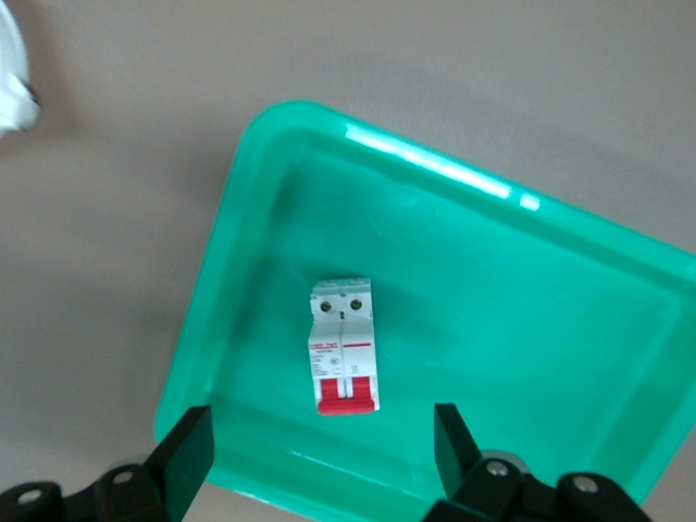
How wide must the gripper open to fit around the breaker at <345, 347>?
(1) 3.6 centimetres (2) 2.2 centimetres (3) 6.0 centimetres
(1) 3.6 centimetres
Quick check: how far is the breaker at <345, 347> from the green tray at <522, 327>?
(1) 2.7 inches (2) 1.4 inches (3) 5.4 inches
(3) 5.4 inches
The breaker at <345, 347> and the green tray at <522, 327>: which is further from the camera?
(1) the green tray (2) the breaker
(1) the green tray
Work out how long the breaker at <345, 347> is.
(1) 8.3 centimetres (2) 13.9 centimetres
(1) 8.3 centimetres
